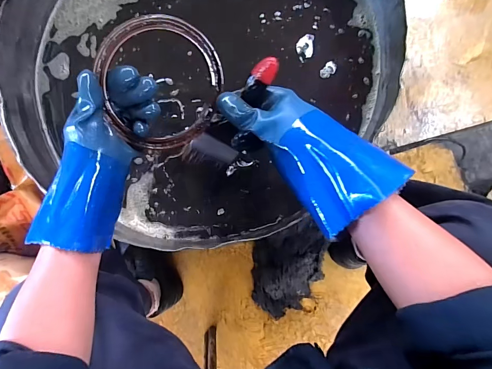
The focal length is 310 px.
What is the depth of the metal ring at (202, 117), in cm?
37.3
